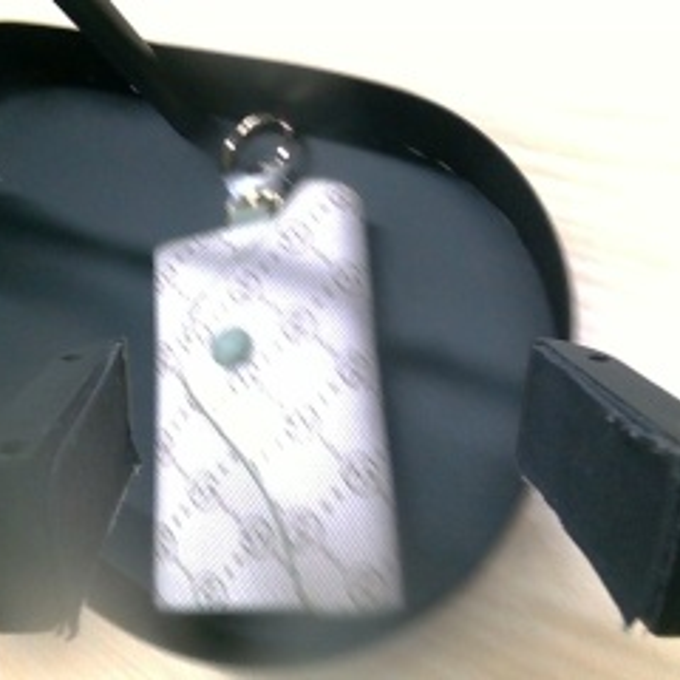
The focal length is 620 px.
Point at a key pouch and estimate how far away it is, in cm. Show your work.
Location: (276, 398)
Edges: (157, 364), (378, 364)
Size in the image = 378 - 157 = 221 px
True size: about 5.8 cm
Depth = focal length * true size / size in the image = 620 * 5.8 / 221 = 16.3 cm
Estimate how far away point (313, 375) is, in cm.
14.9
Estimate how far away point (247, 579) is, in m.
0.144
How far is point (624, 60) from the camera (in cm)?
17.1
